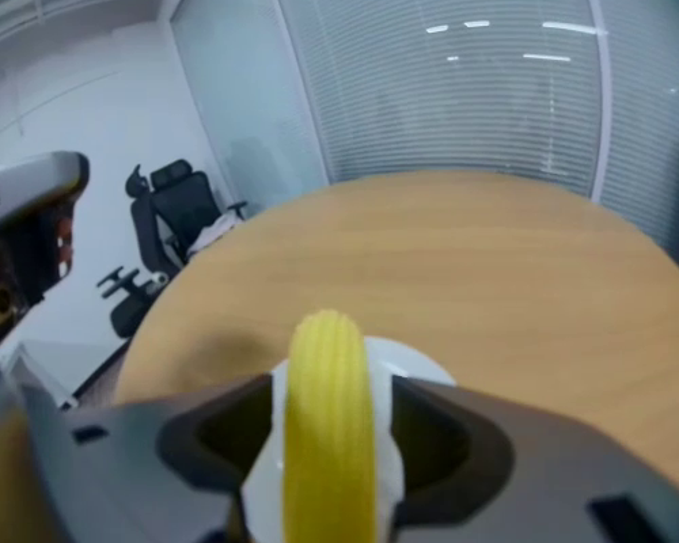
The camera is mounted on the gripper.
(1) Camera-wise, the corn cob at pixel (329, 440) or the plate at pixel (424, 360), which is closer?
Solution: corn cob
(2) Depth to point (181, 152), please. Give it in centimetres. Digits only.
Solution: 126.9
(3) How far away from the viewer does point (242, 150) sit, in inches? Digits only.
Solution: 47.9
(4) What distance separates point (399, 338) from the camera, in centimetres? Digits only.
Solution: 16.1
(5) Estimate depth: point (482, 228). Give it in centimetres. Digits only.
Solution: 28.1
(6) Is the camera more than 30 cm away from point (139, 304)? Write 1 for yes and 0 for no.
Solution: 1
